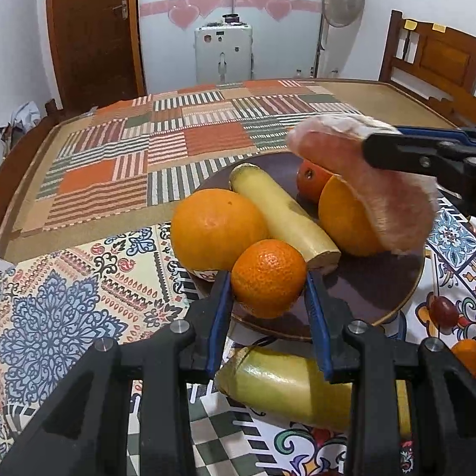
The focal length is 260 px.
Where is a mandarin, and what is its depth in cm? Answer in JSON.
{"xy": [268, 277], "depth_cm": 10.2}
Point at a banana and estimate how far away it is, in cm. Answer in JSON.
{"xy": [282, 218], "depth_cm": 17.6}
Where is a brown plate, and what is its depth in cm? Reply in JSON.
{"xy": [404, 277], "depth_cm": 16.3}
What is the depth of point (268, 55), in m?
1.805
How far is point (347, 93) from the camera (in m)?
1.119
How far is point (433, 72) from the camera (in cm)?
106.0
